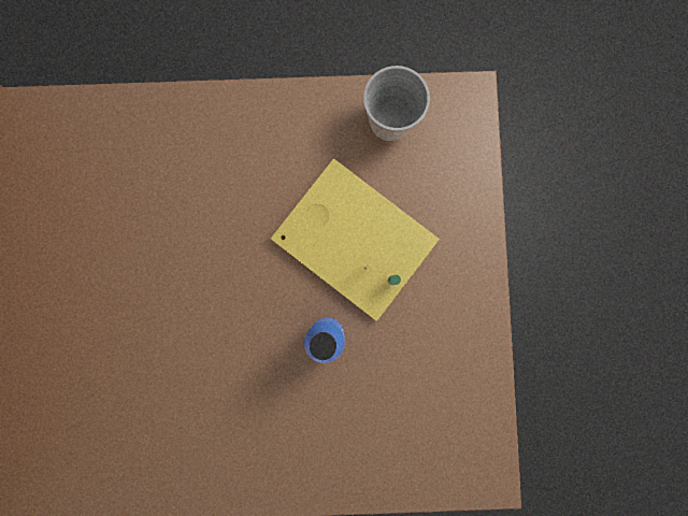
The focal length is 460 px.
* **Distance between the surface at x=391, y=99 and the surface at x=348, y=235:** 203 millimeters
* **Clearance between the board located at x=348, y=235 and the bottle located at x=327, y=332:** 33 millimeters
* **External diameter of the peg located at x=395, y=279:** 13 millimeters
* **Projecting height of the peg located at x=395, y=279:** 40 millimeters
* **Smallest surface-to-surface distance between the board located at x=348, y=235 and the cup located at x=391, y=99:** 63 millimeters
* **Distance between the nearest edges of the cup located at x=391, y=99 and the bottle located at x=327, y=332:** 250 millimeters
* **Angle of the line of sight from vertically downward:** 4°
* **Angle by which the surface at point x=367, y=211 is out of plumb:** 90°
